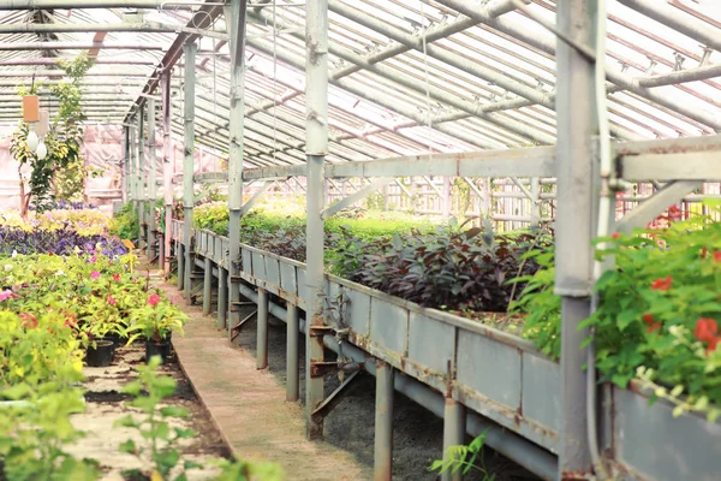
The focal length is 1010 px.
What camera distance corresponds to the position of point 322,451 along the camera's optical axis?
19.7ft

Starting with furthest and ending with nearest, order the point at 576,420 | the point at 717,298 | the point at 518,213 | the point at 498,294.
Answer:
1. the point at 518,213
2. the point at 498,294
3. the point at 576,420
4. the point at 717,298

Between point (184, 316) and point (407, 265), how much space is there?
3.96m

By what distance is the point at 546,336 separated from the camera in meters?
3.26

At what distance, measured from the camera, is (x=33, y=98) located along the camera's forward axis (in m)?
11.6

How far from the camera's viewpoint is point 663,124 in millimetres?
9539

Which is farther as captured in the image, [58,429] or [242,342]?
[242,342]

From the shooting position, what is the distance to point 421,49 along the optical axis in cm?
994

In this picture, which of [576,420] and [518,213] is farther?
[518,213]

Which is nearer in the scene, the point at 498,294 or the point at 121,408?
the point at 498,294

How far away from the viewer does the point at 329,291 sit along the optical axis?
20.6 feet

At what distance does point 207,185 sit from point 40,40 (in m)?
4.00

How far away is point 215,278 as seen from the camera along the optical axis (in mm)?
13914

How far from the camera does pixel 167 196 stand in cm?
1582

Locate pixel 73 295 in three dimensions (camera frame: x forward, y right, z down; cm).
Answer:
(832, -236, 45)

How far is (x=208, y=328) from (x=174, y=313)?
7.10 feet

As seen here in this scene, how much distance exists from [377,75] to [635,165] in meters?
9.11

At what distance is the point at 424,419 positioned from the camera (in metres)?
6.59

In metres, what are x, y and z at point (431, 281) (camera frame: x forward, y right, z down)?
(4.61, 0.33, 0.19)

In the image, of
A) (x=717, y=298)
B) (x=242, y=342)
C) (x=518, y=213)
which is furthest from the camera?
(x=518, y=213)

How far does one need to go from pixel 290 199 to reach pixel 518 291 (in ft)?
38.0

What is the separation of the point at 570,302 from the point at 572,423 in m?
0.36

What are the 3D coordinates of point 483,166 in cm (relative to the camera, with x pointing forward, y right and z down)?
(394, 48, -29)
